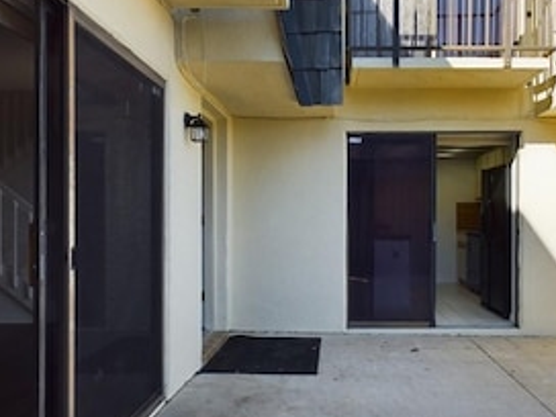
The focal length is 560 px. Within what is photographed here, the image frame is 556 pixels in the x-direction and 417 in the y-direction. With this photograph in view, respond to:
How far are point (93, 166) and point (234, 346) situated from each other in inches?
125

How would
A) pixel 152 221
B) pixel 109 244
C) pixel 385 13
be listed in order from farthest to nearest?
pixel 385 13, pixel 152 221, pixel 109 244

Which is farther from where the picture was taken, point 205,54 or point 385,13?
point 385,13

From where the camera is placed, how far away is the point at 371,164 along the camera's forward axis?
6.16 metres

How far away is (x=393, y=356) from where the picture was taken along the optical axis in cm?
508

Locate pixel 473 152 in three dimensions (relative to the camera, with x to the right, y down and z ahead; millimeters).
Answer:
(3138, -894, 8617)

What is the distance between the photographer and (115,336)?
3.13 meters

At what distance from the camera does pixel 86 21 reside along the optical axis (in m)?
2.78

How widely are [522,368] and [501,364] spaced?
0.60ft

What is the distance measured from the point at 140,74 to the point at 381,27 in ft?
10.3

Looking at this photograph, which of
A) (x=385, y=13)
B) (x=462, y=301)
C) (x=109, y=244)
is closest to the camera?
(x=109, y=244)

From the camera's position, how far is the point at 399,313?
6.13 m

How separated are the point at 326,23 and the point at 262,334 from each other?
10.8 ft

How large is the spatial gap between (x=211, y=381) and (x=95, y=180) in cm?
223

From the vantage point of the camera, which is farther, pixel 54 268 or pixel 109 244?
pixel 109 244

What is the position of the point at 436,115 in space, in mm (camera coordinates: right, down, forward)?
(1763, -1021, 5992)

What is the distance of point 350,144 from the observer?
617cm

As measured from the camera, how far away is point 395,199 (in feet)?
20.1

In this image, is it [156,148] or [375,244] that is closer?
[156,148]

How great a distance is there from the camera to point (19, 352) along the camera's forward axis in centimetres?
525

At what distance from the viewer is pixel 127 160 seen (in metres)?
3.28

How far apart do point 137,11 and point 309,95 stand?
1857mm

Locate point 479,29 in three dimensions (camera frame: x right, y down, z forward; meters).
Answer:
(2.17, -1.91, 5.80)
